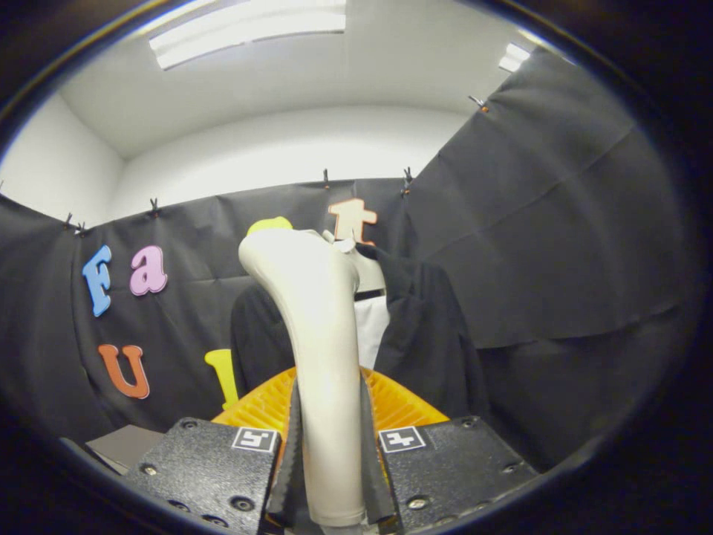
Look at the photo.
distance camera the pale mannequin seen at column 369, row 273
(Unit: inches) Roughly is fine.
It's about 16 inches away.

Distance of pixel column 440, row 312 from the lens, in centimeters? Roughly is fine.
38 centimeters.

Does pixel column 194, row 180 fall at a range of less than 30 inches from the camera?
Nope

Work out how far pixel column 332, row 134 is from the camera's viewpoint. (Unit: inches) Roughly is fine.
Approximately 45 inches.

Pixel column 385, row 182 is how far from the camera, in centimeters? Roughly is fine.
I'd say 106 centimeters.

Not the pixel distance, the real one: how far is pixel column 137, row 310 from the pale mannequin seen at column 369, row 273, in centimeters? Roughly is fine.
Around 92 centimeters, point to point.

